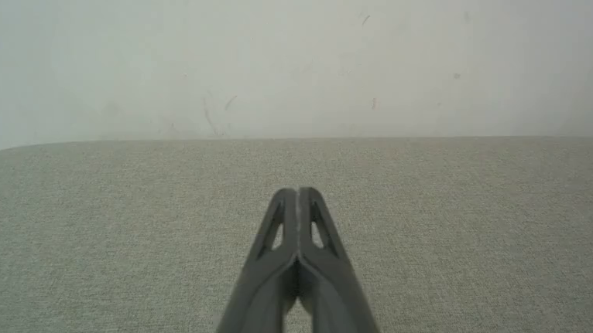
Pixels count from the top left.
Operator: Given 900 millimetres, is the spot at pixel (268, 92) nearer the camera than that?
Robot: Yes.
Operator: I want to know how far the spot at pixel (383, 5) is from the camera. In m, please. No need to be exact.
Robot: Approximately 0.52 metres.
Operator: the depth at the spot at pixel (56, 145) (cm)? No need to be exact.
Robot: Approximately 50 centimetres.
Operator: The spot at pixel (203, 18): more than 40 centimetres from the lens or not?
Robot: Yes.
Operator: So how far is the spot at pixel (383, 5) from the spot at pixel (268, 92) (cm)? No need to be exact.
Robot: Approximately 21 centimetres.
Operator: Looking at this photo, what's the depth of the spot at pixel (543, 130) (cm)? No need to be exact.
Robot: Approximately 64 centimetres.
